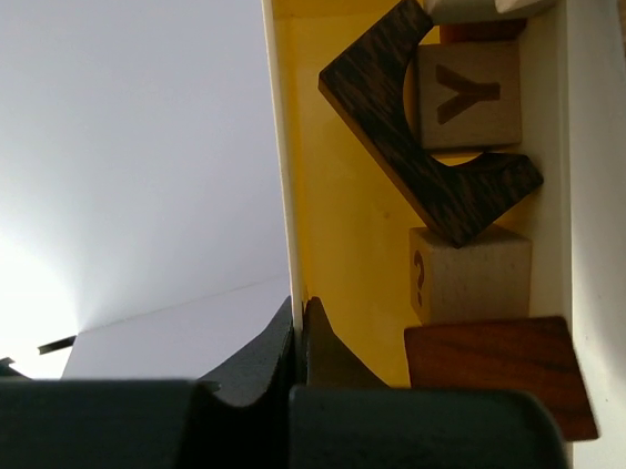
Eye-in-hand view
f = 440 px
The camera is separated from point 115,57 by 56.0 cm.
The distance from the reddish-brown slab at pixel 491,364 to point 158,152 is 63.0 cm.
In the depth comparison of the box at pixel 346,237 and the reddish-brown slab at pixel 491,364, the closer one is the reddish-brown slab.
